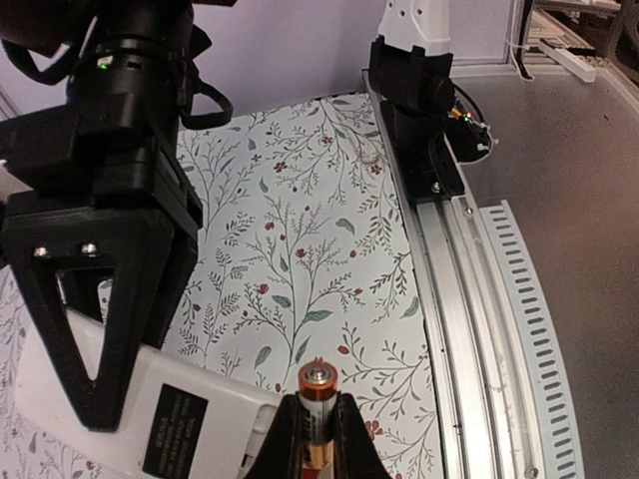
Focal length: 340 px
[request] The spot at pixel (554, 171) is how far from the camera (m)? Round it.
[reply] 0.37
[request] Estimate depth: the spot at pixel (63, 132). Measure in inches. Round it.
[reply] 3
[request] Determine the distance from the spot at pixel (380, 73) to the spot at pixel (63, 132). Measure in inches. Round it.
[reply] 13
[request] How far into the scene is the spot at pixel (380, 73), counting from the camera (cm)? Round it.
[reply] 33
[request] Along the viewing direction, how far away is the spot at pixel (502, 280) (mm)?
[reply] 306
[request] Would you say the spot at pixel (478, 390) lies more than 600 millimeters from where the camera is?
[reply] nope
